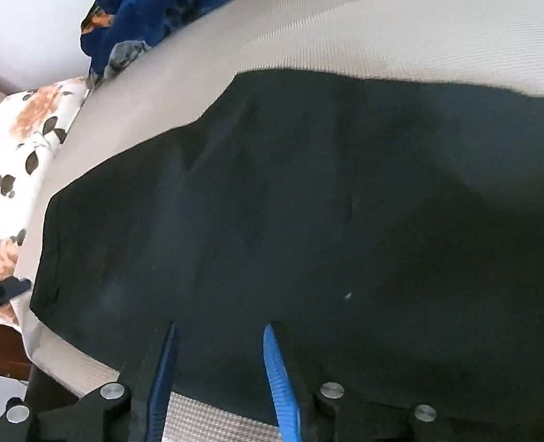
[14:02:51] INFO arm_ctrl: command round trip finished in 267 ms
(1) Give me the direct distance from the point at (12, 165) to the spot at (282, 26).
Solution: Close to 62 cm.
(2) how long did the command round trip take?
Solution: 267 ms
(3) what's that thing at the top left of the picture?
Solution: it's a bunched-up piece of blue patterned fabric.
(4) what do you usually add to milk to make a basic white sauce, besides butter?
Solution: flour
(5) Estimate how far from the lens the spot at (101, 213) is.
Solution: I'd say 26 cm.
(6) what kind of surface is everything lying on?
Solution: it's a light beige, textured fabric surface, like a mattress or sofa.
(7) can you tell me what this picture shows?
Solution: a black gripper with blue finger pads is over a large dark cloth spread on a beige padded surface, with some patterned fabrics off to the left.
